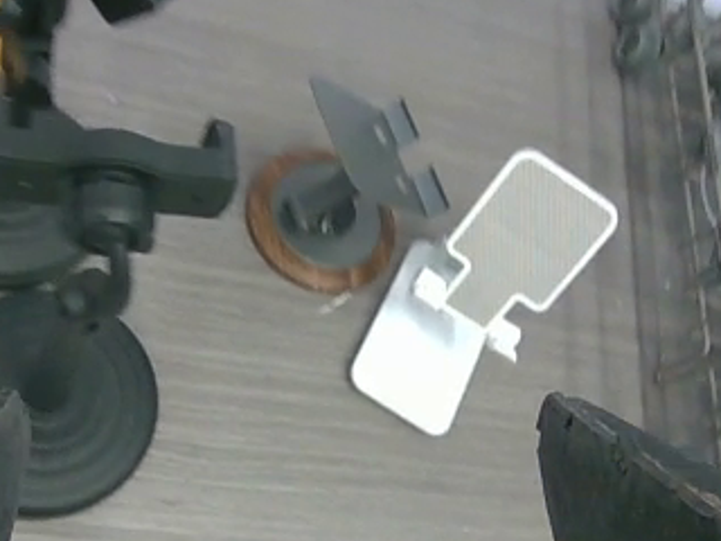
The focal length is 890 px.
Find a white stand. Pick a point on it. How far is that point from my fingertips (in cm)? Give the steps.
Where the fingertips would meet: pixel (281, 413), depth: about 14.9 cm
White stand: pixel (481, 294), depth: about 47.1 cm
Forward = object depth - fingertip depth = 47.1 - 14.9 = 32.2 cm
Right of the fingertips: about 9.9 cm
Down from the fingertips: about -2.4 cm
Straight-line distance = sqrt(forward^2 + right^2 + down^2) = sqrt(32.2^2 + 9.9^2 + (-2.4)^2) = 33.8 cm
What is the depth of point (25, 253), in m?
0.441
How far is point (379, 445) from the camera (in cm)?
48.9
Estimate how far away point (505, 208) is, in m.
0.449
